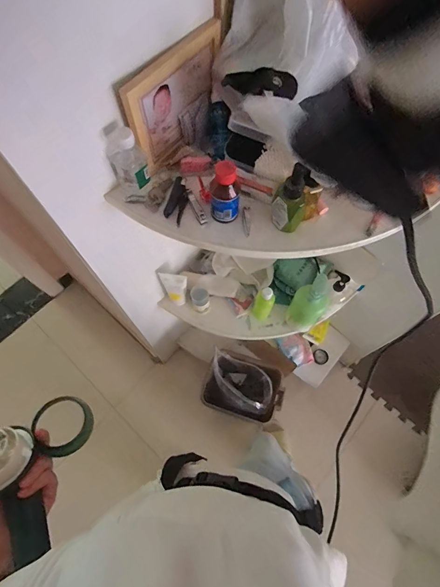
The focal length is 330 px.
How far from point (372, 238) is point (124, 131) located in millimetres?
405

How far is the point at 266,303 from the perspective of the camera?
0.858 meters

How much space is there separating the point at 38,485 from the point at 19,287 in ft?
4.982

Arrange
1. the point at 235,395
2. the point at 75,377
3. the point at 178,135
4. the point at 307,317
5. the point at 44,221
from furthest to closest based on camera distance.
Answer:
the point at 75,377 > the point at 44,221 > the point at 235,395 > the point at 307,317 > the point at 178,135

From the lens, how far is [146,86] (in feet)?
1.469

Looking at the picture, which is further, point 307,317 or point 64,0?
point 307,317

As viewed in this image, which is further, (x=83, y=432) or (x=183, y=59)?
(x=183, y=59)

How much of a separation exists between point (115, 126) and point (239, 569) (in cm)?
50.9

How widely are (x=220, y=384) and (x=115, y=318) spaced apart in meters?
0.715

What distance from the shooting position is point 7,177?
1.138 m

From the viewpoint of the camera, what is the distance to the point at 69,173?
2.189ft

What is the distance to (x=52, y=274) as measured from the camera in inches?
63.49

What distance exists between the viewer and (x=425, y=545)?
115 mm

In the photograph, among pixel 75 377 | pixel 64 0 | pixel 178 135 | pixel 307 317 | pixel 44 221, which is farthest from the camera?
pixel 75 377

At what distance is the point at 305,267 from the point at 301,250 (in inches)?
19.73

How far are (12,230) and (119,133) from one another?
3.731ft

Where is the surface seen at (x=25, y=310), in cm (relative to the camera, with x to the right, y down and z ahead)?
(-95.3, 8.1, 161.3)

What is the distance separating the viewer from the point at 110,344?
1.549 metres

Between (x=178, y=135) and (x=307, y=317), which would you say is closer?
(x=178, y=135)

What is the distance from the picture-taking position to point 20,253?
58.17 inches

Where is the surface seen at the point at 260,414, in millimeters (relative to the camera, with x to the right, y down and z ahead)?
(134, 403, 1097)

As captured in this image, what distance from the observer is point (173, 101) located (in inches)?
20.11

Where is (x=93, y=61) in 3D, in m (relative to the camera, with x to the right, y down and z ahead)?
(-0.185, -0.340, 0.482)
